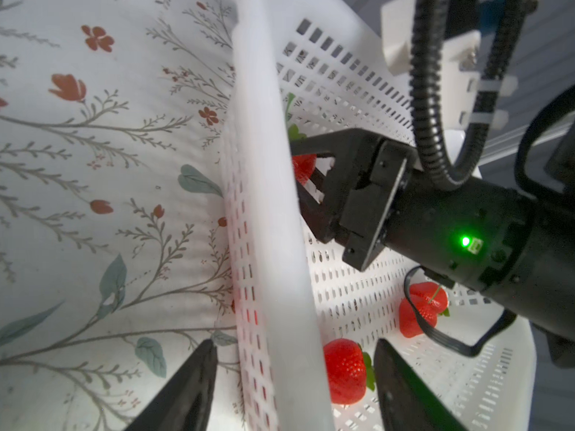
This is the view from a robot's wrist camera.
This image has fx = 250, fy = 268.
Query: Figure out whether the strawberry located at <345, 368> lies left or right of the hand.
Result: right
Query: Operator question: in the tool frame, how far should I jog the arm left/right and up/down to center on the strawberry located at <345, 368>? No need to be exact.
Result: right by 3 centimetres, down by 7 centimetres
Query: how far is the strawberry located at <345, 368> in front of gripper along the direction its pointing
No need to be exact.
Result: roughly 4 centimetres
